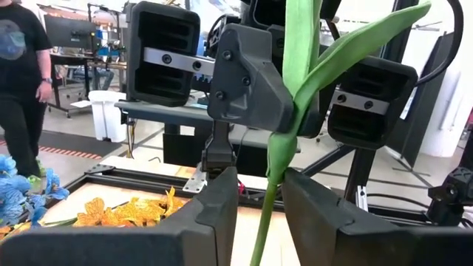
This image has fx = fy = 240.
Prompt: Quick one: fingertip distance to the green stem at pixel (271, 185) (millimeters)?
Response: 6 mm

